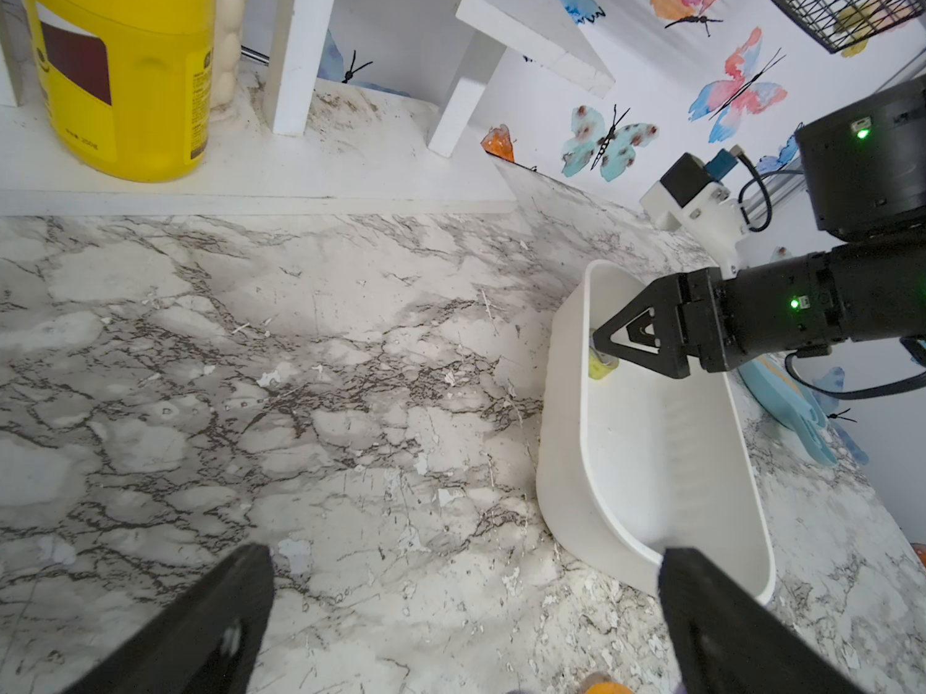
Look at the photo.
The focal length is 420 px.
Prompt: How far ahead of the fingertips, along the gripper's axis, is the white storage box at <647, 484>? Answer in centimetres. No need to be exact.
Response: roughly 19 cm

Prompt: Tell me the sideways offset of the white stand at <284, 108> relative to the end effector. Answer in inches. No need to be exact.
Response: left by 5 in

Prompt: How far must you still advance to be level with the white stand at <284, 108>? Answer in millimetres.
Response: roughly 277 mm

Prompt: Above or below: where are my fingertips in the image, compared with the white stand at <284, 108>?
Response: below

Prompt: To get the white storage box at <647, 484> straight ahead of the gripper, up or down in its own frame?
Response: down

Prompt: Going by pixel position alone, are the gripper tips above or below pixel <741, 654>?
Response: above

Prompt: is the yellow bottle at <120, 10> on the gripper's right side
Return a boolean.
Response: false

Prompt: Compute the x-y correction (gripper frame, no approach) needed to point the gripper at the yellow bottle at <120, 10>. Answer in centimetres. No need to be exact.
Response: left by 14 cm, then up by 12 cm

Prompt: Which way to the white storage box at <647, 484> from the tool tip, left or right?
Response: right

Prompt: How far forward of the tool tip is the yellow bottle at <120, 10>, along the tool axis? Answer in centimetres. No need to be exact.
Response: roughly 15 cm

